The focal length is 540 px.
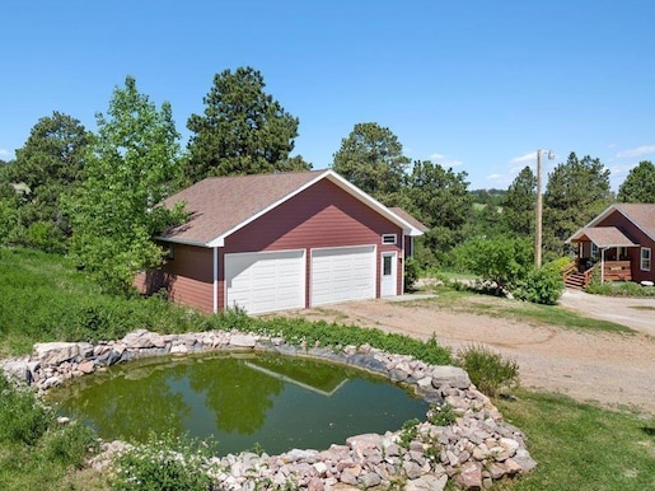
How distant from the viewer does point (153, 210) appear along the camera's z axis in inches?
682

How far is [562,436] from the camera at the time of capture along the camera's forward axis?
783 centimetres

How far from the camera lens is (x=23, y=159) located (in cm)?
3226

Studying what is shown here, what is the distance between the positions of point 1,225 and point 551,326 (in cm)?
2078

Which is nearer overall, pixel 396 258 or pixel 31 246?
pixel 396 258

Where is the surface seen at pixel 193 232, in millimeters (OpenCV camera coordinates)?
(-4163, -420, 16498)

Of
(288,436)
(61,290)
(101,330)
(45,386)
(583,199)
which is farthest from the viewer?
(583,199)

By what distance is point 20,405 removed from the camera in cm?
738

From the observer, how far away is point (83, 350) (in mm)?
10730

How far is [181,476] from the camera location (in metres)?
5.58

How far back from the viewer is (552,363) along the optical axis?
11.9 meters

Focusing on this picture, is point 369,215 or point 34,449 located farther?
point 369,215

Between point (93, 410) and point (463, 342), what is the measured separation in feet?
28.0

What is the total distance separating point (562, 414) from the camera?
8727 millimetres

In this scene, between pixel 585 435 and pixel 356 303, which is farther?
pixel 356 303

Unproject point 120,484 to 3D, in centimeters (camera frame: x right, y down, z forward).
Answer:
(-216, 248, 555)

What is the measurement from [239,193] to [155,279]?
4.23 metres

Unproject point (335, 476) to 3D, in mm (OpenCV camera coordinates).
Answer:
(83, 2658, 6239)

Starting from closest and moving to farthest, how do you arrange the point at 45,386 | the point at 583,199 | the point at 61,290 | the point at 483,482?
the point at 483,482 < the point at 45,386 < the point at 61,290 < the point at 583,199

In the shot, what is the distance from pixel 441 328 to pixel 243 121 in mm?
20993

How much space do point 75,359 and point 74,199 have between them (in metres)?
8.94

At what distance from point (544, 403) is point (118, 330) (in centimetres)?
876

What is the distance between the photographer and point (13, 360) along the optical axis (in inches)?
390
